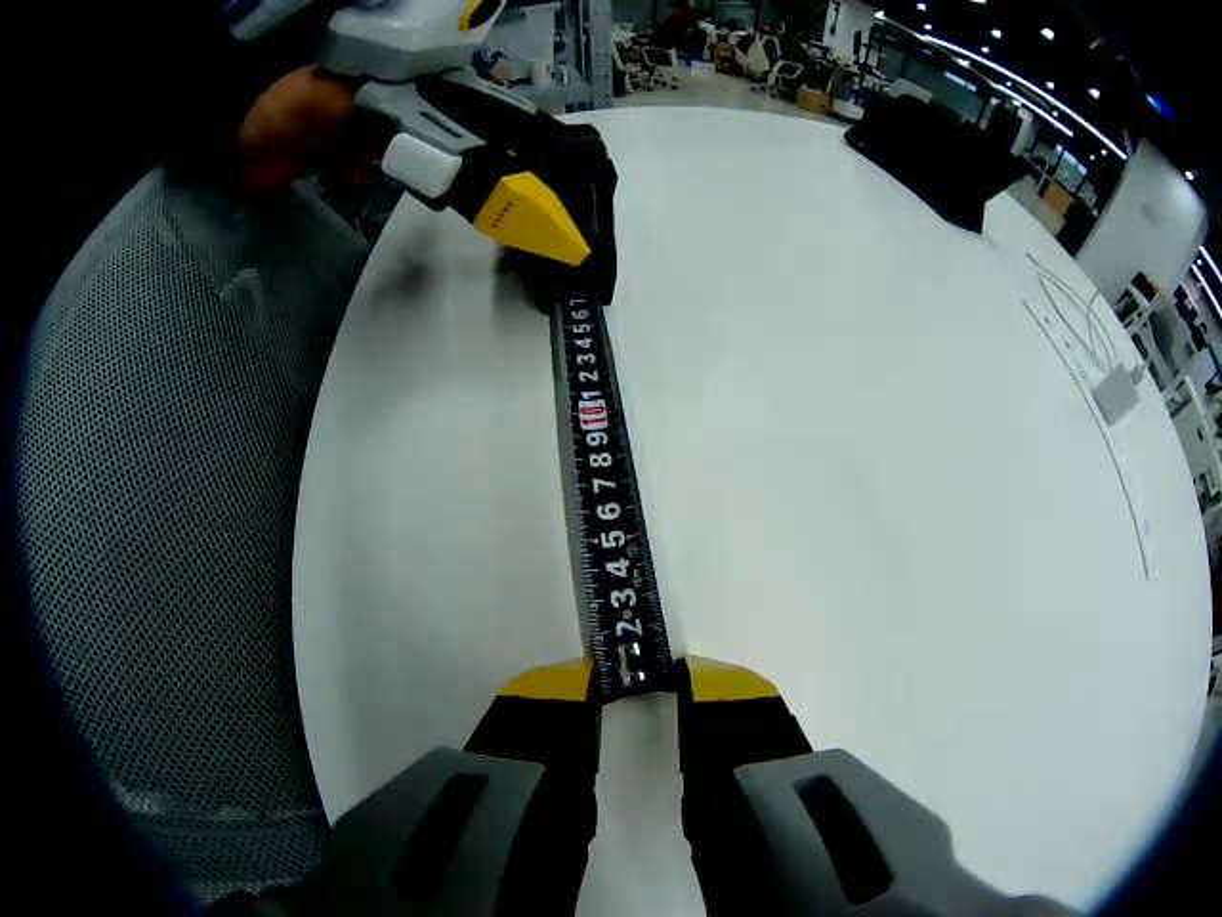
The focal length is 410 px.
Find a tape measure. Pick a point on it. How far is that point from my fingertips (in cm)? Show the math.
Where the fingertips would meet: at (637, 654), depth ≈ 12.5 cm
Tape measure: at (613, 562), depth ≈ 12.7 cm
Forward = object depth - fingertip depth = 12.7 - 12.5 = 0.2 cm
Right of the fingertips ≈ -0.8 cm
Down from the fingertips ≈ -3.2 cm
Straight-line distance = √(forward² + right² + down²) = √(0.2² + (-0.8)² + (-3.2)²) = 3.3 cm
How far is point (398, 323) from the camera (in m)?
0.199
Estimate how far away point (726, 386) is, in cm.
17.2
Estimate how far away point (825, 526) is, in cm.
14.4
